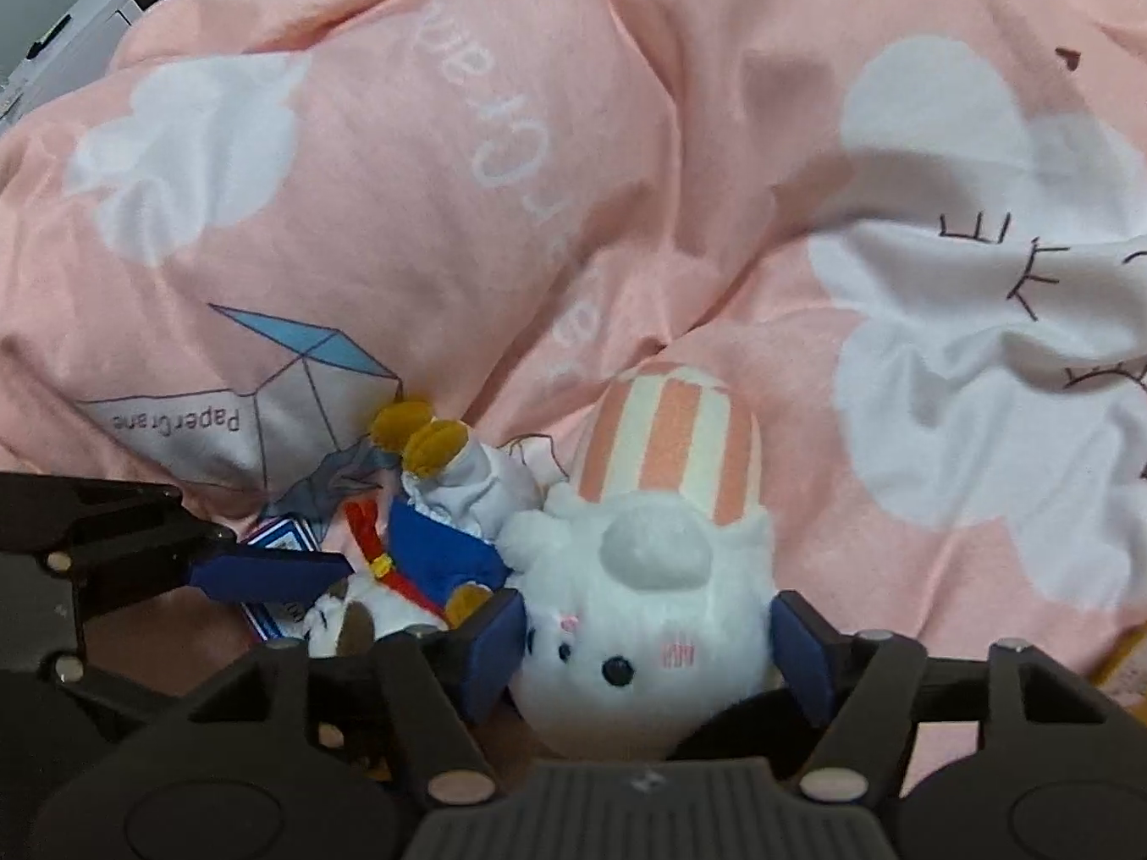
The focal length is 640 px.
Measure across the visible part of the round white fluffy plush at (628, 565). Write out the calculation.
Real size ≈ 5.8 cm
Endpoints: (511, 577), (772, 551)
Size in pixels = √((772 − 511)² + (577 − 551)²) = 262 px
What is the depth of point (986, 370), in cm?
17.4
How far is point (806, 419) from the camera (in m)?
0.18
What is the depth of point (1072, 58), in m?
0.15
